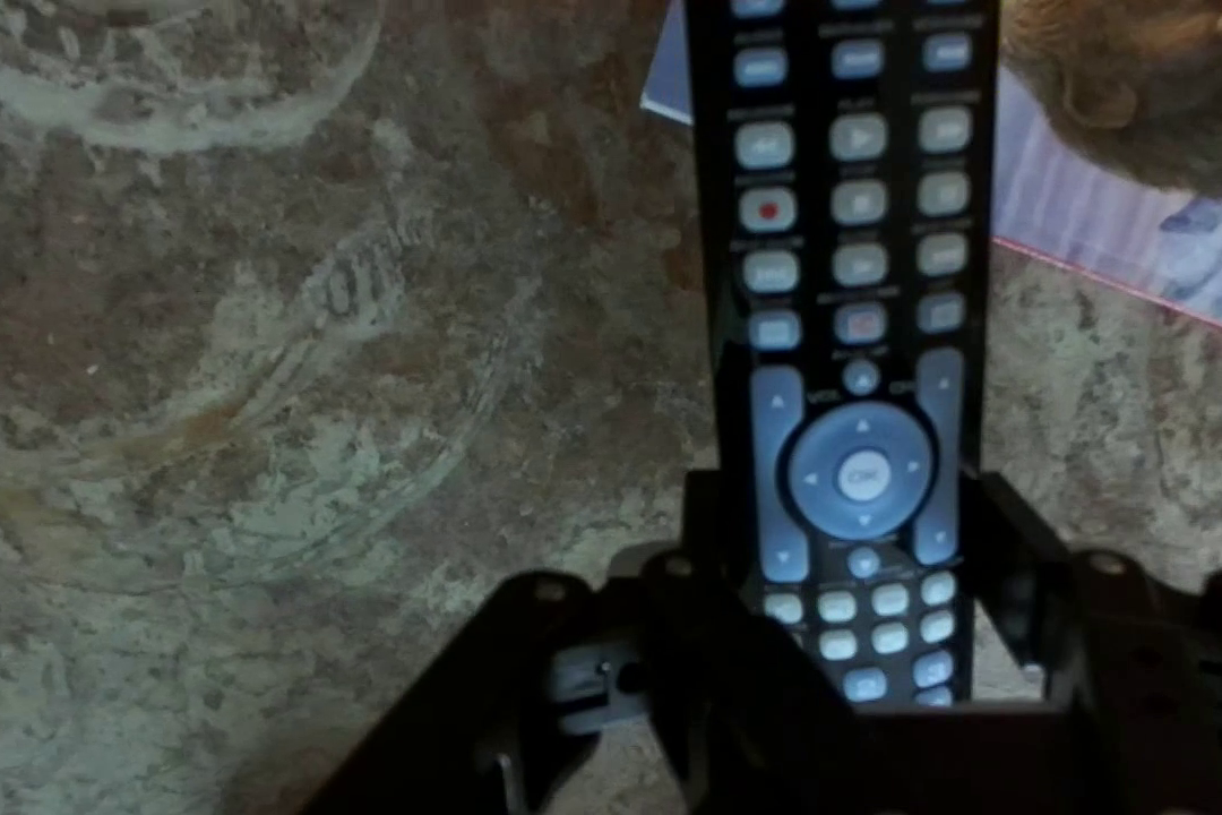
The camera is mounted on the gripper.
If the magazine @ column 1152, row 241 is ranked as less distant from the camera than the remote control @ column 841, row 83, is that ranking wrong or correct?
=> Wrong.
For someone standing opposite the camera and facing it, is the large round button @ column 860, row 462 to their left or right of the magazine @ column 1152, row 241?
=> Right.
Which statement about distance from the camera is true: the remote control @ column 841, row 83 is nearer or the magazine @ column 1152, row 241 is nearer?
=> The remote control is nearer.
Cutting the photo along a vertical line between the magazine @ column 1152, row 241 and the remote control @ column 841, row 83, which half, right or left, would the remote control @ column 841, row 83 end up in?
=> Left.
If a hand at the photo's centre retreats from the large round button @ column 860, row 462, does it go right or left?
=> Left.
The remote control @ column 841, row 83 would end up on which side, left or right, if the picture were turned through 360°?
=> Right.
